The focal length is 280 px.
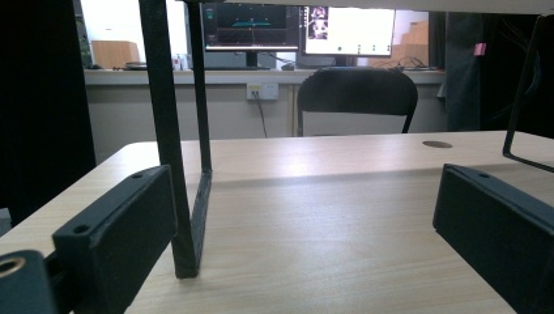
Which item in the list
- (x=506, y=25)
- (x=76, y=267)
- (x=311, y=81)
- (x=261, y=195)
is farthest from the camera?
(x=506, y=25)

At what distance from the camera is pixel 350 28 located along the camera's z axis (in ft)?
5.98

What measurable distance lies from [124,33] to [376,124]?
11.191 ft

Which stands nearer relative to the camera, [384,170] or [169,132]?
[169,132]

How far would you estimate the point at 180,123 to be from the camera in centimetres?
153.0

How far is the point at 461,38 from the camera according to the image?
1.38m

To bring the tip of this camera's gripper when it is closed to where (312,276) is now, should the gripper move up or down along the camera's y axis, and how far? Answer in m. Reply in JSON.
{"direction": "down", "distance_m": 0.076}

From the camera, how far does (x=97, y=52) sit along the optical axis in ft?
11.43

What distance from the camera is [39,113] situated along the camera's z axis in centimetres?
107.2

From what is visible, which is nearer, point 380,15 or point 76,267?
point 76,267

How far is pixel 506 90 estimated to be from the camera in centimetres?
139.8

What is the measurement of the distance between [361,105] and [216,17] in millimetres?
1171

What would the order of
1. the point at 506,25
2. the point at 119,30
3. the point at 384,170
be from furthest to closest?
the point at 119,30, the point at 506,25, the point at 384,170

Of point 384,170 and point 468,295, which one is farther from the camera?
point 384,170

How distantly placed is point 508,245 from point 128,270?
93mm

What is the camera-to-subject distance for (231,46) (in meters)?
1.80

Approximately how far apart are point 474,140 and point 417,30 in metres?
1.92

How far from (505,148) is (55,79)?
1409 mm

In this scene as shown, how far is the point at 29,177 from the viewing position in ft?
3.55

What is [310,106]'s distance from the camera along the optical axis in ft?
3.62

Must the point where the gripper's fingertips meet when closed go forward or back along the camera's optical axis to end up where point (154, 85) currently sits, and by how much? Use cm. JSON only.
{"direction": "forward", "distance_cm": 4.6}

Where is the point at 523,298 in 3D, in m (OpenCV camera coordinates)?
(0.057, 0.033, 0.066)

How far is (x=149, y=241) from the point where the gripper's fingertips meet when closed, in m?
0.06

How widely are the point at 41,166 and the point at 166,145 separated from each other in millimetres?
1267

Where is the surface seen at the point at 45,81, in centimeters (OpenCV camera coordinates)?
(-87.7, -28.7, 106.7)

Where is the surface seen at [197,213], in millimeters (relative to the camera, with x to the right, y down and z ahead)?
(-73, 52, 264)

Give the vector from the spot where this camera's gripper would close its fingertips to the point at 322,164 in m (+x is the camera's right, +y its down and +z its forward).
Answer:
(0.057, 0.002, 0.303)
